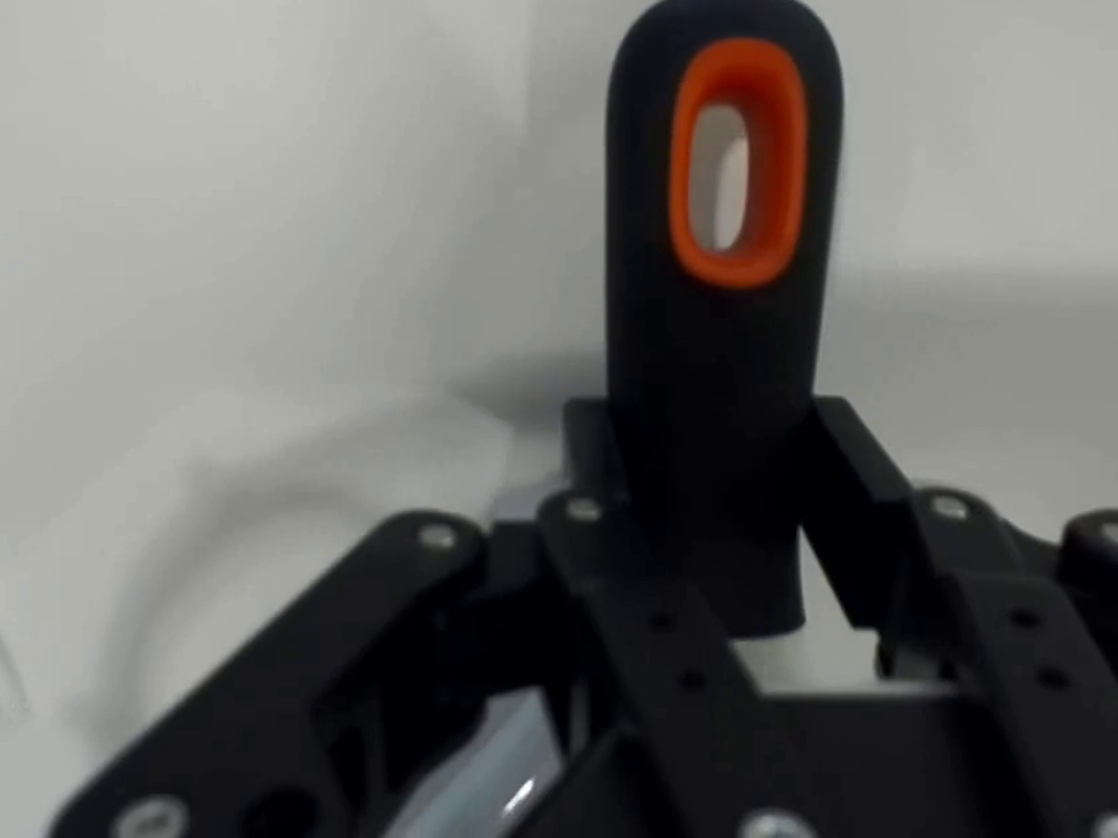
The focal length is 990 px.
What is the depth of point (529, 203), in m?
0.191
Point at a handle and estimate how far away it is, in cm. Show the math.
Location: (710, 308)
Edge pixels: (607, 300), (819, 316)
Size in pixels = sqrt((819 - 607)^2 + (316 - 300)^2) = 213 px
Real size: about 3.3 cm
Distance from the camera = focal length * real size / size in pixels = 990 * 3.3 / 213 = 15.3 cm
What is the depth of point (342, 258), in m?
0.192
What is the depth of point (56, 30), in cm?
18.3
